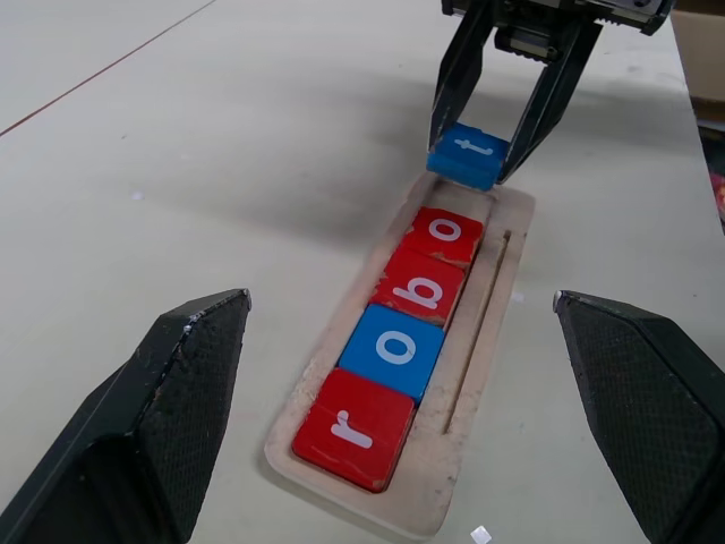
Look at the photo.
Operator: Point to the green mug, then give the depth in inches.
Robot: Not in frame.
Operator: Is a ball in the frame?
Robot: No.
